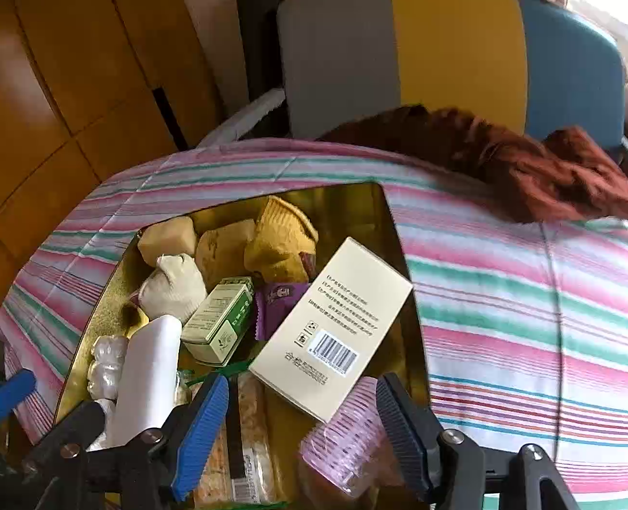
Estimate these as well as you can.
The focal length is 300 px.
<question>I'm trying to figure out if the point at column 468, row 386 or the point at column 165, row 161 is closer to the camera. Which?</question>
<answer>The point at column 468, row 386</answer>
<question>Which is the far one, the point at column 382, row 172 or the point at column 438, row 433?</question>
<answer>The point at column 382, row 172</answer>
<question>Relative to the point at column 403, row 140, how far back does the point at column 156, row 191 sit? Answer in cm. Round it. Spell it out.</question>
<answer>Nine centimetres</answer>
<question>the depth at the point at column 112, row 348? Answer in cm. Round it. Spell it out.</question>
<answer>Twenty-one centimetres</answer>
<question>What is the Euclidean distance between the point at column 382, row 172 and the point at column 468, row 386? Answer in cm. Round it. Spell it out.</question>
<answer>Twenty-eight centimetres</answer>
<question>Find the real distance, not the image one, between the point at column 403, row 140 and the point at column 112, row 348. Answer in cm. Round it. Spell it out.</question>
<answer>Forty-four centimetres</answer>
